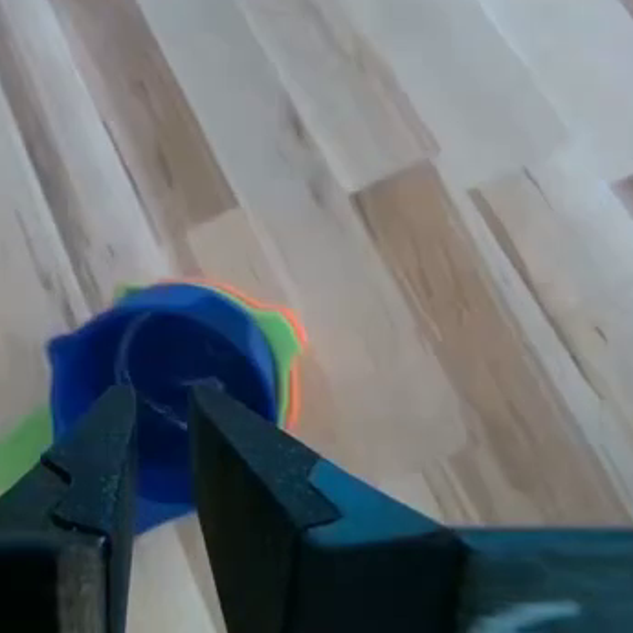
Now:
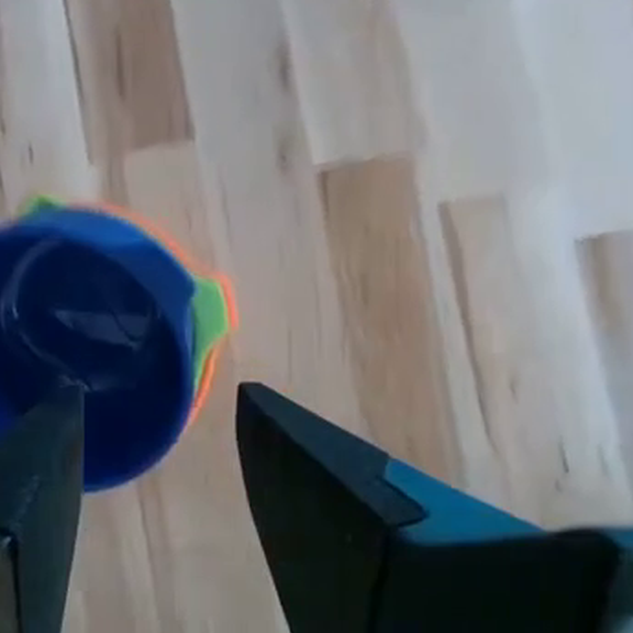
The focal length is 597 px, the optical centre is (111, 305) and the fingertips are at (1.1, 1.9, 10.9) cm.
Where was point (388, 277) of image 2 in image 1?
[442, 267]
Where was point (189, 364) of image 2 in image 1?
[273, 387]
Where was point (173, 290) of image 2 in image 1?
[237, 327]
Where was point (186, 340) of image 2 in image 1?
[262, 366]
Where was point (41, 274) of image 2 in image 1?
[141, 343]
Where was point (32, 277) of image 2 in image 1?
[135, 348]
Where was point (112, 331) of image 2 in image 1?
[208, 372]
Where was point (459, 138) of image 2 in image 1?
[468, 131]
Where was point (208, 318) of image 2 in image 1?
[280, 344]
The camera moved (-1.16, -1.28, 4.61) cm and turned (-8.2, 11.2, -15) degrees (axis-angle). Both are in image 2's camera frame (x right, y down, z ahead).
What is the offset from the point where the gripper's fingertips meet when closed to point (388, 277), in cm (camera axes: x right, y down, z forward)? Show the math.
Same point in image 1: (442, 267)
Lens distortion: small
Without the rotation = (442, 267) rotated by (8.2, -11.2, 15) degrees = (315, 254)
Shift in x = 315 - 388 = -73 px
Pixels from centre = 315 - 111 = 204 px
Depth = (focal length * move right - pixels from centre * move ahead) / shift = (597 * (-1.16) - 204 * 4.61) / (-73) = (-692.52 - 940.44) / (-73) = -1632.96 / (-73) = 22.4 cm
Right of the camera = (x - centre x) * depth / focal length = (388 - 111) * 22.4 / 597 = 10.4 cm
Down from the camera = (y - centre y) * depth / focal length = (277 - 305) * 22.4 / 597 = -1.1 cm
From the fingertips = (right, down, depth) - fingertips = (10.4, -1.1, 22.4) - (1.1, 1.9, 10.9) = (9.3, -3.0, 11.5) cm
Between the fingers? no
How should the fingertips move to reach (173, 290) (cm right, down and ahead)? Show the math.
Same point in image 1: (237, 327)
Lens distortion: small
Without the rotation = (237, 327) rotated by (8.2, -11.2, 15) degrees = (121, 259)
Shift in x = 121 - 173 = -52 px
Pixels from centre = 121 - 111 = 10 px
Depth = (focal length * move right - pixels from centre * move ahead) / shift = (597 * (-1.16) - 10 * 4.61) / (-52) = (-692.52 - 46.1) / (-52) = -738.62 / (-52) = 14.2 cm
Right of the camera = (x - centre x) * depth / focal length = (173 - 111) * 14.2 / 597 = 1.5 cm
Down from the camera = (y - centre y) * depth / focal length = (290 - 305) * 14.2 / 597 = -0.4 cm
From the fingertips = (right, down, depth) - fingertips = (1.5, -0.4, 14.2) - (1.1, 1.9, 10.9) = (0.4, -2.3, 3.3) cm
Between the fingers? no
